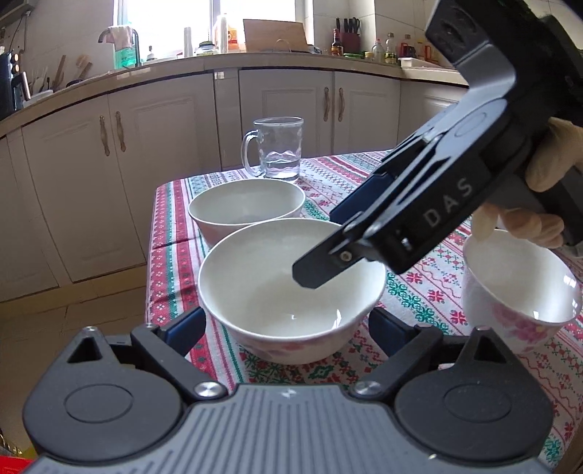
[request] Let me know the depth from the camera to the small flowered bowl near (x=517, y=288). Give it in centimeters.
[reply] approx. 18.1 centimeters
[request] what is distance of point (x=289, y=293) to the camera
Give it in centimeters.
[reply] approx. 19.2 centimeters
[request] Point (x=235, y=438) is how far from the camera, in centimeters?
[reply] approx. 4.3 centimeters
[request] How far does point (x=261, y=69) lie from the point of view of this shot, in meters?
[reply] approx. 0.820 meters
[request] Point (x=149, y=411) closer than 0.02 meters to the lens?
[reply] nope
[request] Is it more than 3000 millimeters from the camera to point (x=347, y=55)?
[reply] nope
